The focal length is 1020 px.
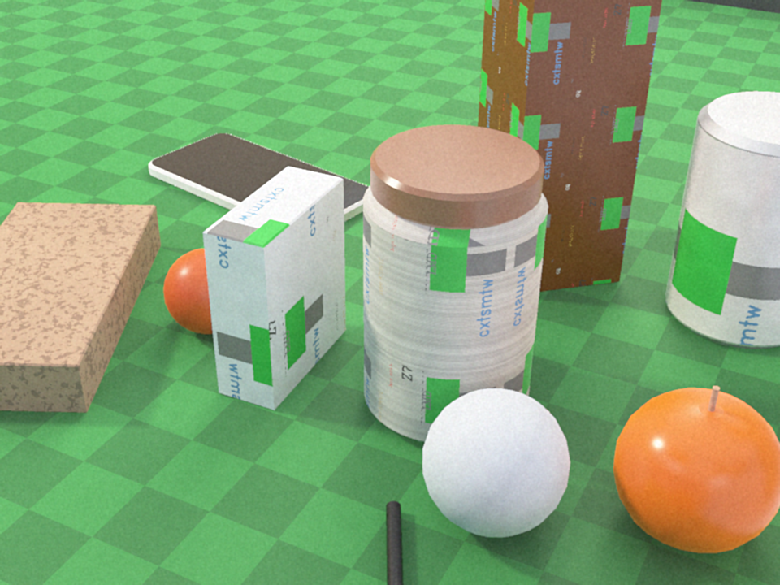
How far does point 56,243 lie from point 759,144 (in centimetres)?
35.4

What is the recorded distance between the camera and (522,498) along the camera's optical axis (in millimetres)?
369

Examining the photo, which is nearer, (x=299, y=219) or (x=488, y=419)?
(x=488, y=419)

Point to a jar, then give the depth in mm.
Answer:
(449,270), 391 mm

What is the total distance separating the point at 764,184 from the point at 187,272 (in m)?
0.272

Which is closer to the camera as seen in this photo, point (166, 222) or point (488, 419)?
point (488, 419)

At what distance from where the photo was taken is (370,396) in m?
0.451

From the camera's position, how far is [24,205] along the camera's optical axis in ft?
1.888

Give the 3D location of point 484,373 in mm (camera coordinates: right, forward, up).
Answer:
(39, 420, -33)

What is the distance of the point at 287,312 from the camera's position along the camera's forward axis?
453 millimetres

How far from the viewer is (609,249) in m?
0.548

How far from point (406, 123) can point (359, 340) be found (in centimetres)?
28.0

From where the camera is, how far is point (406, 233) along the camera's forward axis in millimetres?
391

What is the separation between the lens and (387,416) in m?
0.443

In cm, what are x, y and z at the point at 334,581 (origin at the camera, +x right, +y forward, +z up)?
(-2.1, 38.0, -10.8)

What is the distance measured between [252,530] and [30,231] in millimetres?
239

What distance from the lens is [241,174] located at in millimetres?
655

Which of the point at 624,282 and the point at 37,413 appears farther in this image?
the point at 624,282
